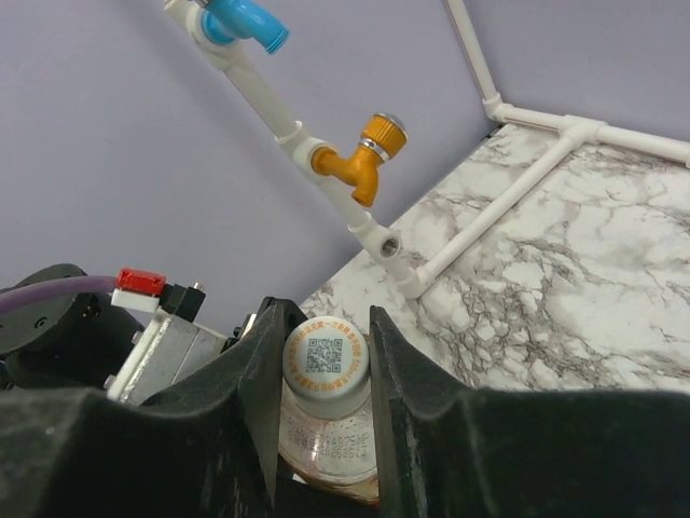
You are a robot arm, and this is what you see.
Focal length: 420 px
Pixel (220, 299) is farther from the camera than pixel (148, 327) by 56 centimetres.
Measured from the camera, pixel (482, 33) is 70 centimetres away.
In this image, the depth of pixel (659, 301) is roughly 46 centimetres.
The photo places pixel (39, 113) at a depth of 50 centimetres.
